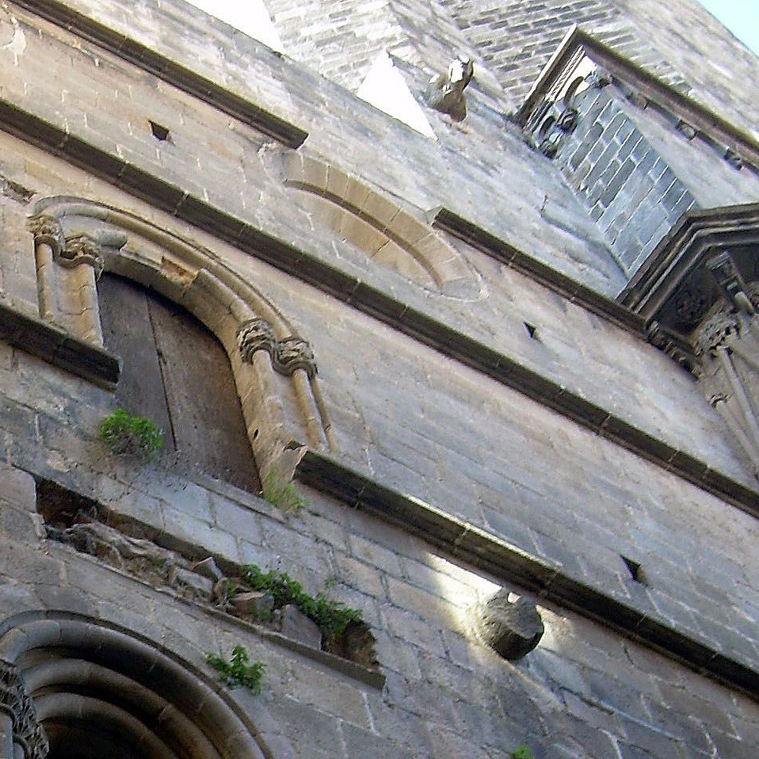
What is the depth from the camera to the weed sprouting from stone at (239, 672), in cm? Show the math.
Edge pixels: (208, 665), (265, 665)
Actual size across the view ≈ 19.8 cm
Apparent size = 265 - 208 = 57 px
Focal length ≈ 1810 px
Distance = focal length × actual size / apparent size = 1810 × 19.8 / 57 = 628.7 cm
